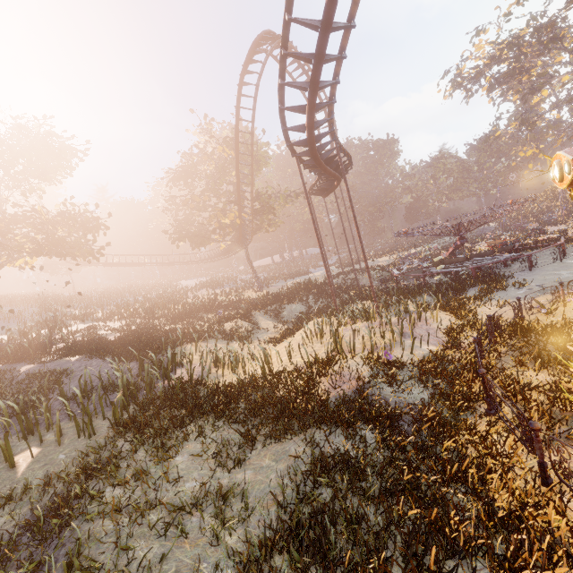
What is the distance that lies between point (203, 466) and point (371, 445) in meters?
3.68

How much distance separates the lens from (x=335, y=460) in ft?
19.1

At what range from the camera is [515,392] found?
7355 millimetres

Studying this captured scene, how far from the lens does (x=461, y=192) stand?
75.1 m

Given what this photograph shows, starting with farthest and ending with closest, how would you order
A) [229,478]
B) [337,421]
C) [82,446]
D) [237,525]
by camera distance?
[82,446] > [337,421] > [229,478] > [237,525]

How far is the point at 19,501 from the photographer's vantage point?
572cm

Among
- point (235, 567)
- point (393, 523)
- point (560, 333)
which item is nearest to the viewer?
point (235, 567)

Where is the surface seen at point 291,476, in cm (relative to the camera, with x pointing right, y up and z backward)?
(10, -375, -565)

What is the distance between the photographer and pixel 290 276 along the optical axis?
49812 millimetres

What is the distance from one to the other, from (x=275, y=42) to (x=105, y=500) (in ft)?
99.5

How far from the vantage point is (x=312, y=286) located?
28.2 meters

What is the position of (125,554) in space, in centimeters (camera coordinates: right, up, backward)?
(-235, -392, -419)

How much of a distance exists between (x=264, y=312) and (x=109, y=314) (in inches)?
670

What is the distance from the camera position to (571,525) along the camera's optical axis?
4000 millimetres

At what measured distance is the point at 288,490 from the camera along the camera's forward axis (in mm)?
5320

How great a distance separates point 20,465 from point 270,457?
614 centimetres

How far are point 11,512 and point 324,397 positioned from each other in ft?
22.8

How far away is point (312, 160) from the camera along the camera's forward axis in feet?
48.7

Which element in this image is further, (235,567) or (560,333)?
(560,333)

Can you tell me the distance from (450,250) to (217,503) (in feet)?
90.8

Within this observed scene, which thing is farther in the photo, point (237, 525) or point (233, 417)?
point (233, 417)

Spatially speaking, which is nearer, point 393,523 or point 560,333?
point 393,523

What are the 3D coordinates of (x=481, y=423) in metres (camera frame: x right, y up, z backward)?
(4.41, -3.09, -6.48)
